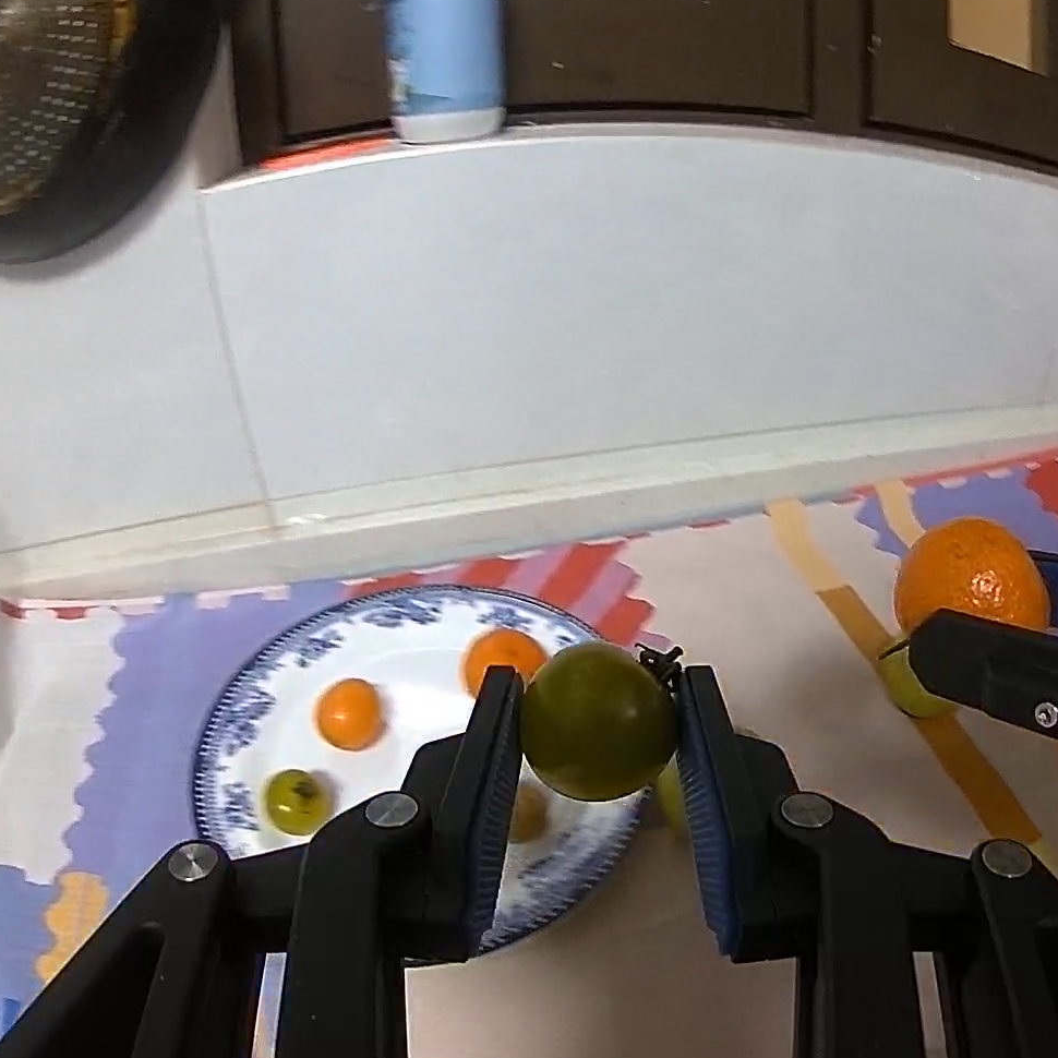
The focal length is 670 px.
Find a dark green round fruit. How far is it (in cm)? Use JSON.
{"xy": [598, 721], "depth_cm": 10.2}
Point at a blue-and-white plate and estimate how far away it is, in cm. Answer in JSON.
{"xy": [247, 735], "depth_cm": 28.3}
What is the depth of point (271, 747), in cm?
28.2
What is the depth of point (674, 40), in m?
0.335
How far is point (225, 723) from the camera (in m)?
0.285
